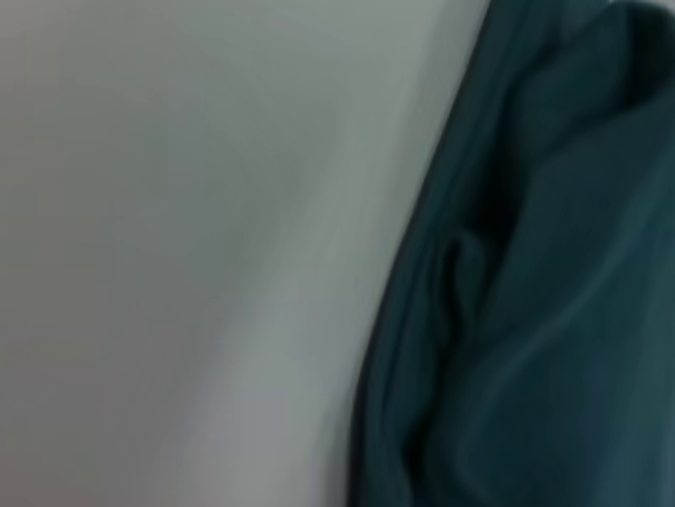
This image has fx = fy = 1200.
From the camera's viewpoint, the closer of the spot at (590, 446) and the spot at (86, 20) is the spot at (86, 20).
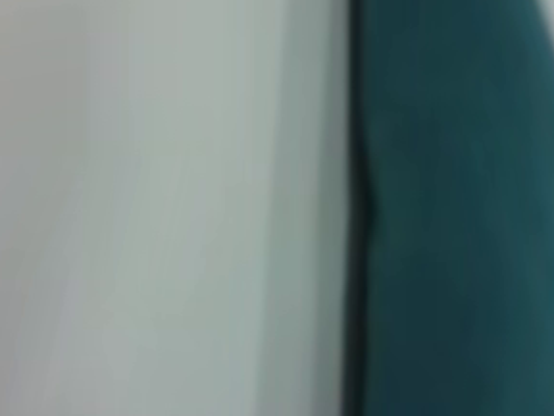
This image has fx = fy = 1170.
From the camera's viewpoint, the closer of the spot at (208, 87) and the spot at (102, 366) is the spot at (102, 366).
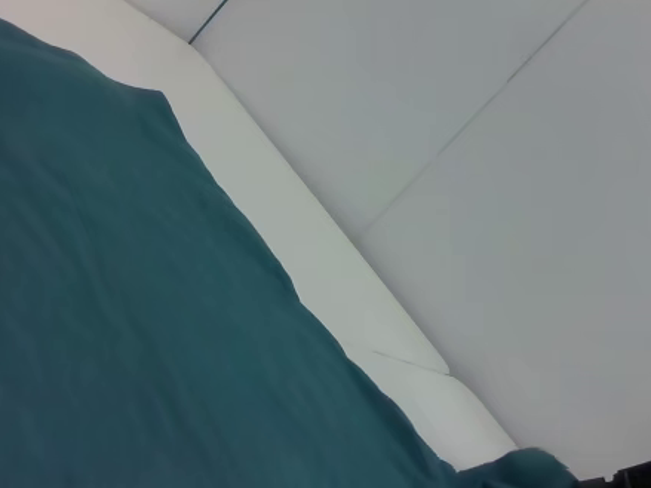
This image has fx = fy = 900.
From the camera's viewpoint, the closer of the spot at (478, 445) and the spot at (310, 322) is the spot at (310, 322).
